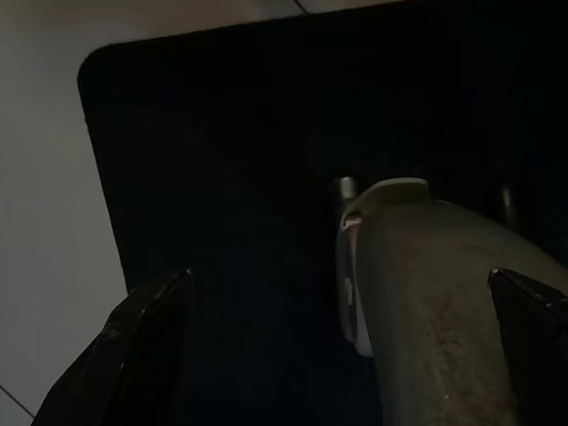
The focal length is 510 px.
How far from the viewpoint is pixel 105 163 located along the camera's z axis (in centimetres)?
59.3

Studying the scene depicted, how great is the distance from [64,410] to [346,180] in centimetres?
56.1

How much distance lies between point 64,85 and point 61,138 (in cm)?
6.0

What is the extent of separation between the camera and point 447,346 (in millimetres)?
127

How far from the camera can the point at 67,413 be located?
2.75 inches

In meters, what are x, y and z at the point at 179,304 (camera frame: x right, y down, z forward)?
(-0.021, 0.019, 0.104)

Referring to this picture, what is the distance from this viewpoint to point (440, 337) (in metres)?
0.130

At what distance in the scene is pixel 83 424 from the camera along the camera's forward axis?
2.67 inches

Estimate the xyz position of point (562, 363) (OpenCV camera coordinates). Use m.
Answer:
(0.046, 0.025, 0.079)

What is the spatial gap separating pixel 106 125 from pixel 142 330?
546 millimetres

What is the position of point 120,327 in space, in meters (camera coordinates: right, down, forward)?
(-0.027, 0.019, 0.083)

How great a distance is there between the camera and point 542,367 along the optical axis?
86mm

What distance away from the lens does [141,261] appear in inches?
23.97

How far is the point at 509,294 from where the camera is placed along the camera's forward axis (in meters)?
0.099

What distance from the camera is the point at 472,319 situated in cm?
12.7
